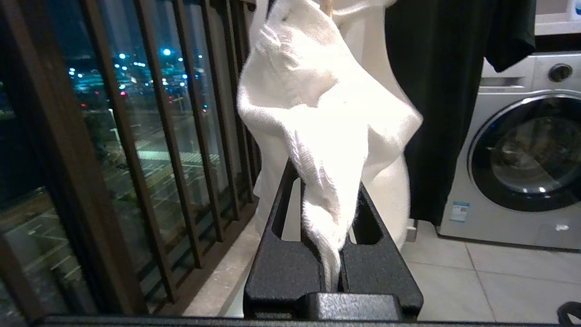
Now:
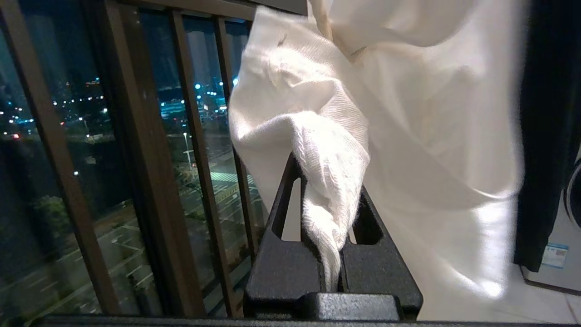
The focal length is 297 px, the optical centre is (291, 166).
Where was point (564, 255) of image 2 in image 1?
[466, 211]
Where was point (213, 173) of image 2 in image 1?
[146, 152]
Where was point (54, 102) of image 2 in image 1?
out of view
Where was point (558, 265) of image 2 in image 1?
[461, 219]
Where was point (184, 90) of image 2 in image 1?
[99, 59]
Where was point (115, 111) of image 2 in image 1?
[12, 83]
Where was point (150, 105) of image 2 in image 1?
[58, 76]
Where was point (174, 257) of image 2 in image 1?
[103, 244]
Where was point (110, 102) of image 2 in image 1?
[3, 73]
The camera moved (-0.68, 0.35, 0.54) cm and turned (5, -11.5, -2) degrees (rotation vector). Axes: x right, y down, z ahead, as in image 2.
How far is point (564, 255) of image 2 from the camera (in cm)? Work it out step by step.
In image 1: (466, 211)
Lens distortion: small
With the camera's turn undone = (466, 211) rotated by (-5, 11.5, 2) degrees = (561, 256)
Shift in x = 561 - 564 = -3 px, too small to triangulate
Depth by eye ≈ 108.4 cm
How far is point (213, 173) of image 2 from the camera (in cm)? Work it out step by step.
In image 1: (146, 152)
Lens distortion: small
With the camera's turn undone = (146, 152) rotated by (-5, 11.5, 2) degrees = (214, 174)
Shift in x = 214 - 213 = 1 px, too small to triangulate
Depth by eye ≈ 68.0 cm
